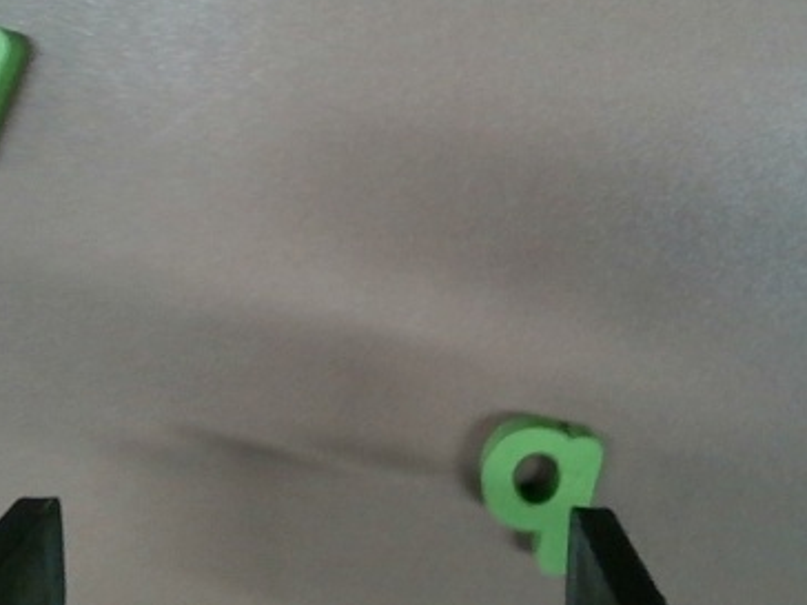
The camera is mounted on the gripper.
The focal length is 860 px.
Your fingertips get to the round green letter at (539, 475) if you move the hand 0.048 meters right, 0.004 meters up and 0.026 meters forward.
